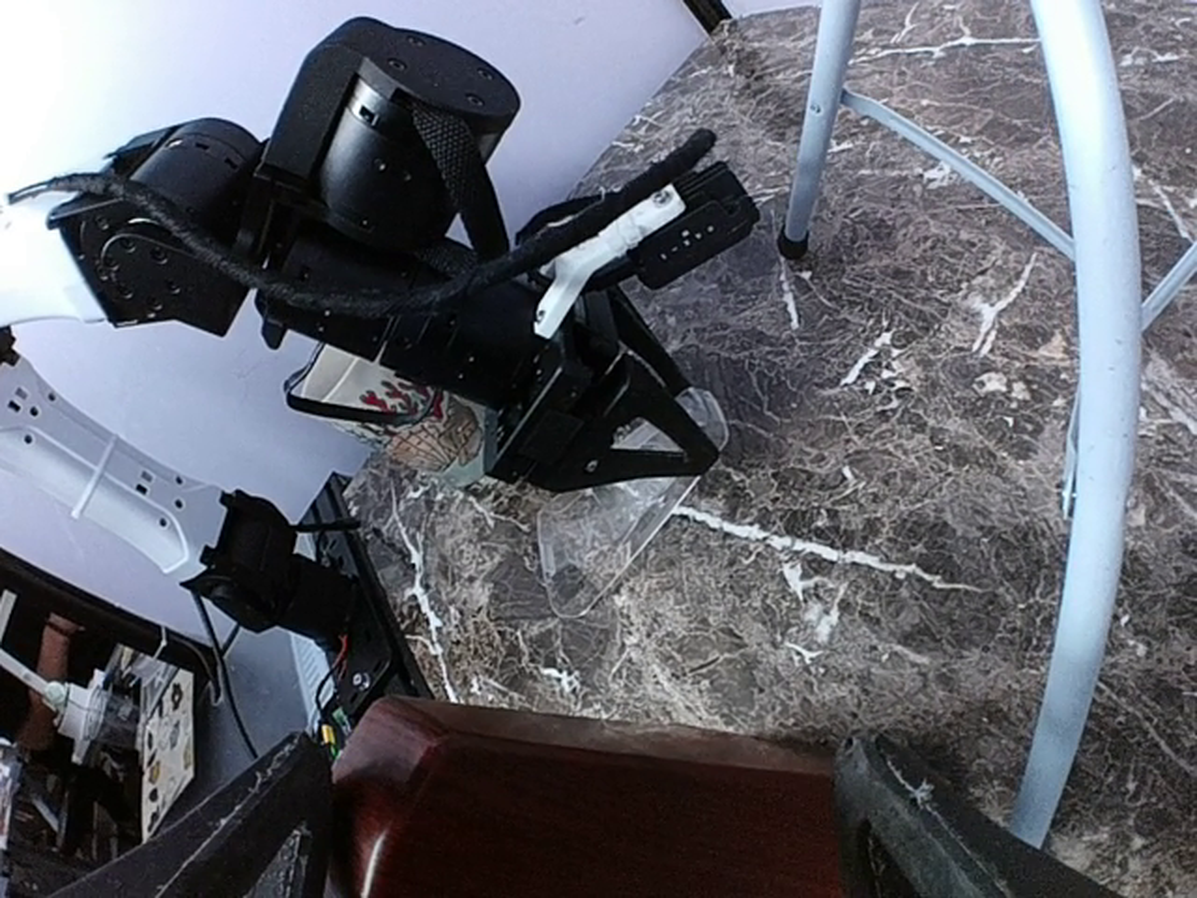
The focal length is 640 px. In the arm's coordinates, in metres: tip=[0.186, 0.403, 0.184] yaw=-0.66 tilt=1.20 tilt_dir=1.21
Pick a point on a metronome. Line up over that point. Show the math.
Metronome: pixel (580, 824)
Going straight down, the gripper lands at: (615, 782)
Error right in the picture ≈ -0.006 m
Error up in the picture ≈ -0.007 m
Picture right, in the arm's axes = (cos(yaw), sin(yaw)) = (cos(-0.66), sin(-0.66)) = (0.790, -0.613)
Picture up, in the arm's axes = (-sin(yaw), cos(yaw)) = (0.613, 0.790)
Move = error right × picture right + error up × picture up = -0.006 × (0.790, -0.613) + (-0.007) × (0.613, 0.790) = (-0.009, -0.002) m
New position = tip + move = (0.186, 0.403) + (-0.009, -0.002) = (0.177, 0.401) m
Distance to move = √((-0.009)² + (-0.002)²) = 0.009 m
Lined up before the move (within 0.02 m)? 0.009 < 0.02, so yes
